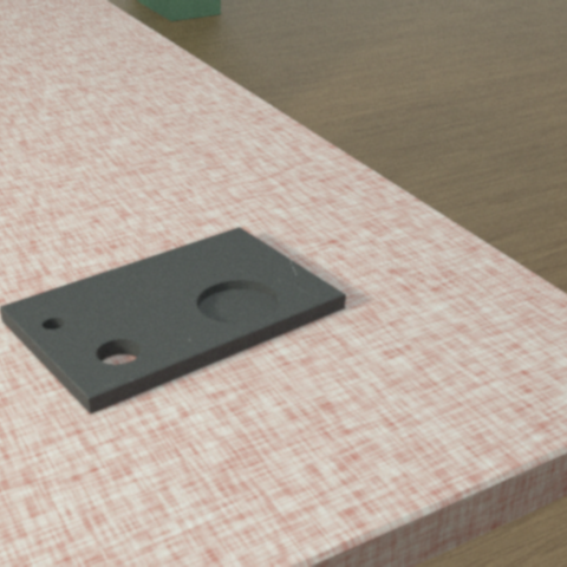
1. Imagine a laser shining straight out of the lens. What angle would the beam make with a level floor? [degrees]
30
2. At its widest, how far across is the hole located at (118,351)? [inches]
0.8
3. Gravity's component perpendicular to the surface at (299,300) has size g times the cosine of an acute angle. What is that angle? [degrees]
0
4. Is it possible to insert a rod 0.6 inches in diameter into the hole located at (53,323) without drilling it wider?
no
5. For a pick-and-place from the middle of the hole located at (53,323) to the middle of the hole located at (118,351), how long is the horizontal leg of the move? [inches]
1.7
